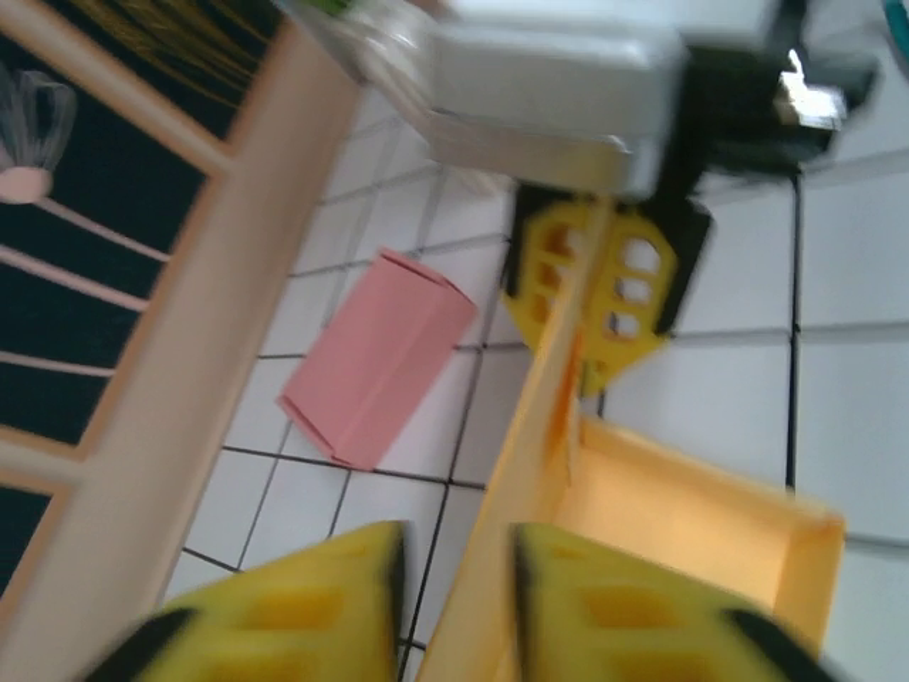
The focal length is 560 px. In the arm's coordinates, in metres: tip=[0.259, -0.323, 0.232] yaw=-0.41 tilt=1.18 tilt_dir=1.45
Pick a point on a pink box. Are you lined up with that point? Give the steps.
Pink box: pixel (377, 355)
Spot straight below the gripper: (750, 668)
Error right in the image: about -0.189 m
Error up in the image: about 0.209 m
Image right, in the arm's axes = (cos(yaw), sin(yaw)) = (cos(-0.41), sin(-0.41)) = (0.917, -0.399)
Image up, in the arm's axes = (-sin(yaw), cos(yaw)) = (0.399, 0.917)
Move = error right * image right + error up * image up = -0.189 * (0.917, -0.399) + 0.209 * (0.399, 0.917) = (-0.090, 0.267) m
Goal = tip + move = (0.259, -0.323) + (-0.090, 0.267) = (0.169, -0.056) m
Length of the move = sqrt((-0.090)^2 + 0.267^2) = 0.282 m
Lined up (within 0.02 m)? 0.282 >= 0.02, so no
